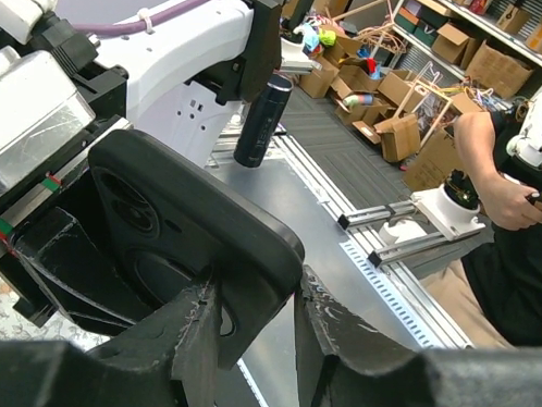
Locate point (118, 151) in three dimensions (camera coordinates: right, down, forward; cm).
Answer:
(-4.4, -1.5, 12.1)

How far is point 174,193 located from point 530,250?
105.8cm

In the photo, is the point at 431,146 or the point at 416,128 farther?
the point at 416,128

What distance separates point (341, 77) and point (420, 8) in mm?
1148

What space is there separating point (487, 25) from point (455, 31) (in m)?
0.237

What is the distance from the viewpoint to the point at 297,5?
1330mm

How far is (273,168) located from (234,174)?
11.7 centimetres

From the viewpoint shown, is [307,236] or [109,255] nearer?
[109,255]

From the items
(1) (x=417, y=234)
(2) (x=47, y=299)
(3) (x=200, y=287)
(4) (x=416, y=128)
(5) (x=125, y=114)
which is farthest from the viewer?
(4) (x=416, y=128)

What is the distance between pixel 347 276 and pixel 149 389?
81.9 cm

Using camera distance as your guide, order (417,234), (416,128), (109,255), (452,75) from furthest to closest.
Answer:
(452,75) > (416,128) > (417,234) > (109,255)

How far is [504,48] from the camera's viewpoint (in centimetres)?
348.7

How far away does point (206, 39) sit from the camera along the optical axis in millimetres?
363

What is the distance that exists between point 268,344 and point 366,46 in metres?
3.757

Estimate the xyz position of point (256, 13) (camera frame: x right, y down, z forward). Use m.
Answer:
(-0.014, -0.180, 0.407)

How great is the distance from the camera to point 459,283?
1036 mm

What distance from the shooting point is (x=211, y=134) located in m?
0.513

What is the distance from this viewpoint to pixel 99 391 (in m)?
0.041

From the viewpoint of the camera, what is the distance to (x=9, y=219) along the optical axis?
154 millimetres

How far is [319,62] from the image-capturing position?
135.80 inches

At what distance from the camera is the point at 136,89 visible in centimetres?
30.2

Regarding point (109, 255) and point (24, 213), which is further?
point (109, 255)

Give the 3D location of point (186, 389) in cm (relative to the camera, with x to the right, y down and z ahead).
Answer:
(-1.4, 3.1, 6.8)
